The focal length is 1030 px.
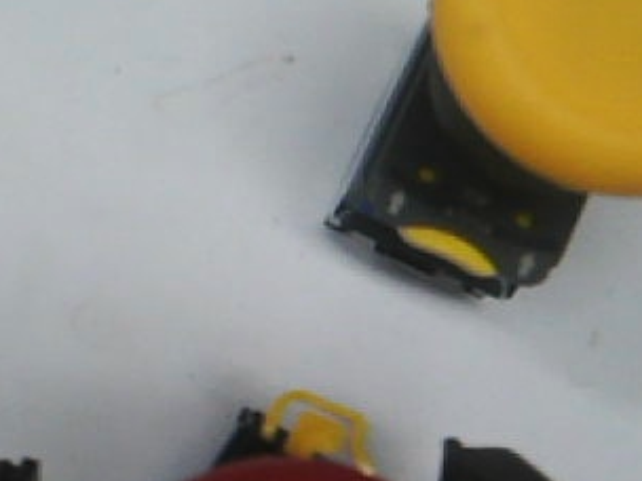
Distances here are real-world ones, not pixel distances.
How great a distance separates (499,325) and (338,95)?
0.047 meters

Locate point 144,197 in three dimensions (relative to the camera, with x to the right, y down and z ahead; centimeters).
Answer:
(-2.9, -0.7, 17.1)

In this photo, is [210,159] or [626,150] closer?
[626,150]

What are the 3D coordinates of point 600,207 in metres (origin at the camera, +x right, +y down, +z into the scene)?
(0.047, -0.005, 0.181)

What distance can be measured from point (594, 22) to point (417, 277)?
0.254ft

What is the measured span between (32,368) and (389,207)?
0.216ft

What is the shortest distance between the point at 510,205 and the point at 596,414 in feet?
0.175

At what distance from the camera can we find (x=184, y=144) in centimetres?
17.3

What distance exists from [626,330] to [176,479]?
7.8 centimetres

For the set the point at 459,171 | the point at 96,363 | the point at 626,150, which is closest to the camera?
the point at 626,150

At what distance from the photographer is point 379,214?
137 millimetres

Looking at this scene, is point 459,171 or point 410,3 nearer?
point 459,171

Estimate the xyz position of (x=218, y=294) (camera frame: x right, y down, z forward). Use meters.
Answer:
(-0.017, 0.009, 0.169)

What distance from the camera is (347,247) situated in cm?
17.4

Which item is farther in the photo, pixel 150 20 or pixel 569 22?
pixel 150 20

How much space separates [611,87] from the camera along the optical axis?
0.334 feet

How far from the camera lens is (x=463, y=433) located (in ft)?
0.559

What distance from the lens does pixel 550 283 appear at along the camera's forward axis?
177 mm

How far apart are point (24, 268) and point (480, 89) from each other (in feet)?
0.302

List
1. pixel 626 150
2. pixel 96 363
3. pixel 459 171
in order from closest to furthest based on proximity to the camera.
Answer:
pixel 626 150 → pixel 459 171 → pixel 96 363

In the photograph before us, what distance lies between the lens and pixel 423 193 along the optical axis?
0.136 m

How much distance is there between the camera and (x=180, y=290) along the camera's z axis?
168 millimetres

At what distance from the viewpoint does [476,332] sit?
0.174 m
